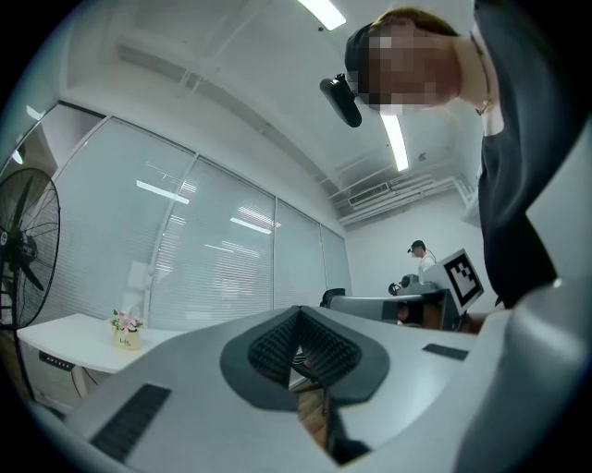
Which object has the greater depth, the spot at pixel x=369, y=210 or the spot at pixel x=338, y=146? spot at pixel x=369, y=210
Need the farther of the spot at pixel x=336, y=148 and the spot at pixel x=380, y=265 from the camera. spot at pixel x=380, y=265
Estimate the distance between the camera and the spot at pixel x=236, y=164. Use feet. Digits only. 4.3
depth from camera for the spot at pixel x=332, y=253
Use feet. Digits only. 7.9
What is the distance between the spot at pixel x=302, y=179 and the spot at pixel x=236, y=164, measured point to point? Use feet. Digits only. 4.1
Depth estimate for the spot at pixel x=302, y=179, please. Use feet. Digits only. 7.6
Measure the straight-line distance from the spot at pixel x=332, y=253 to the spot at pixel x=338, y=146. Use feet. Digits only. 5.9
